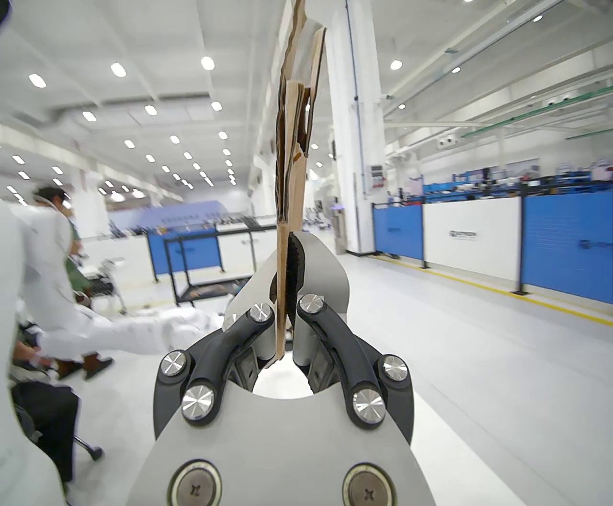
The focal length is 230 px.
- what is distance of the point at <133, 61> to the camera
I need it in feet. Format: JSON
- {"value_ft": 10.7}
- Given the point at <401, 31> and the point at <545, 269>, return the one closer to the camera. Format: JSON
- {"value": "point at <545, 269>"}
- What's the depth of the point at <123, 111> in this frame? I need it in feet. Format: JSON
- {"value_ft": 13.5}
